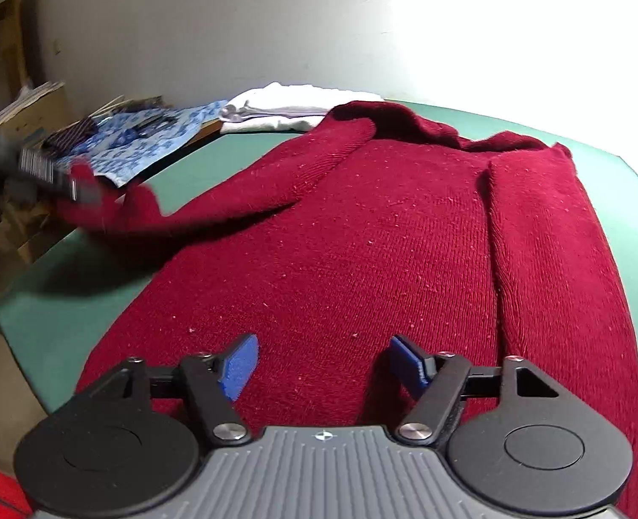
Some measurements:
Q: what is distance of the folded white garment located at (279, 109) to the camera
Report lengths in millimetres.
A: That's 468mm.
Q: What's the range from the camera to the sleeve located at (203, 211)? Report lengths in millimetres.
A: Somewhere near 224mm.
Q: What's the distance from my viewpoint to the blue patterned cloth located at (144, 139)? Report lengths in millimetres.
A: Somewhere near 615mm.
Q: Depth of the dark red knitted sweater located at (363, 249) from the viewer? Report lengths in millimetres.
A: 212mm.
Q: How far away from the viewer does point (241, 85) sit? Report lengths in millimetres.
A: The camera is 759mm from point (241, 85).
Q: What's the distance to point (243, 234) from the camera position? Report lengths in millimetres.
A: Depth: 234mm.
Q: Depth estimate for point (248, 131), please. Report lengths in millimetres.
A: 486mm, roughly.
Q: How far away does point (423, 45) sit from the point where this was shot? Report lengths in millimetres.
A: I'd estimate 537mm.
